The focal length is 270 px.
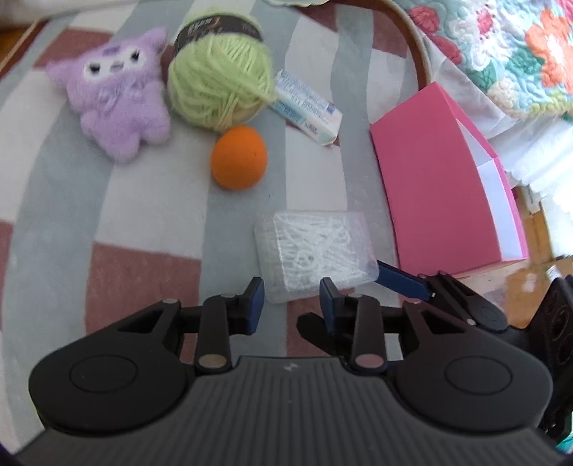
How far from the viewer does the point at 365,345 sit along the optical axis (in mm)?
67

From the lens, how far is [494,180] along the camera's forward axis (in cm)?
39.2

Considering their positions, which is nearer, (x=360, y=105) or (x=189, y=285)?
(x=189, y=285)

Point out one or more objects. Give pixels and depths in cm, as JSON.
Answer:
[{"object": "purple plush", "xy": [118, 96], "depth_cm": 13.2}, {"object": "orange egg-shaped ball", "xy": [237, 157], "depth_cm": 16.6}, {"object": "open pink box", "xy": [436, 172], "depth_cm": 23.7}, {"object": "tissue pack", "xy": [307, 107], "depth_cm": 24.1}]

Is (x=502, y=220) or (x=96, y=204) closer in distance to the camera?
(x=96, y=204)

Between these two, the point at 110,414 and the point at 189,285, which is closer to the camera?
the point at 110,414

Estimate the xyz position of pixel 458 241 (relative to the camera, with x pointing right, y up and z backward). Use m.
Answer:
(0.157, -0.019, -0.213)

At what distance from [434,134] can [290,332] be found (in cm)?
23.3

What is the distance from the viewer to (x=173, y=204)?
0.546 feet

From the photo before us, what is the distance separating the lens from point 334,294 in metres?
0.12

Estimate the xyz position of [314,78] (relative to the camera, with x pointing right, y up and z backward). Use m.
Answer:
(0.032, 0.178, -0.302)

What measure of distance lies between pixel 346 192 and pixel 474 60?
284 mm

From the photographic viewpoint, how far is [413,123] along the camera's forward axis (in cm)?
26.2

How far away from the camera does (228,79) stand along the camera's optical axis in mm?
145

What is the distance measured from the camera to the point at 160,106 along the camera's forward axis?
0.497 ft

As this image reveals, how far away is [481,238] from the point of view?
19.3 centimetres

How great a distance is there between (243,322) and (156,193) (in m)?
0.11

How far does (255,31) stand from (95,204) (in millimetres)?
171
